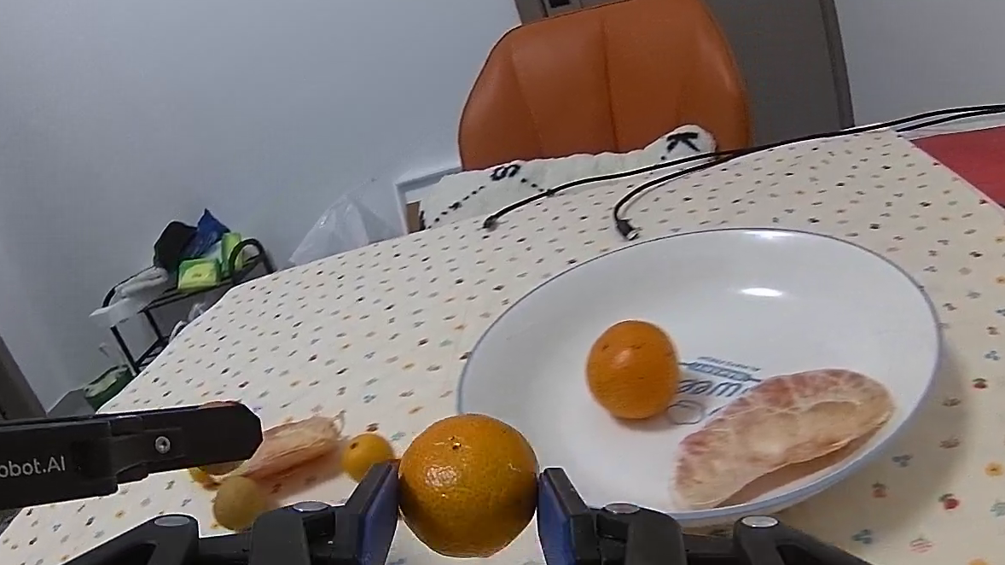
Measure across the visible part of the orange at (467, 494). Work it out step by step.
True size ≈ 3.2 cm
Endpoints: (467, 414), (467, 556)
Apparent size = 556 - 414 = 142 px
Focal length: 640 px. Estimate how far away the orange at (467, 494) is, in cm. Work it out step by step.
Depth = focal length · true size / apparent size = 640 · 3.2 / 142 = 14.4 cm
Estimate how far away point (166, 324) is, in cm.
215.3
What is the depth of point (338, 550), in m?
0.096
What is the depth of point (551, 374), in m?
0.314
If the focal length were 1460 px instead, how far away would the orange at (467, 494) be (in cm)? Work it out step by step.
Depth = focal length · true size / apparent size = 1460 · 3.2 / 142 = 32.9 cm
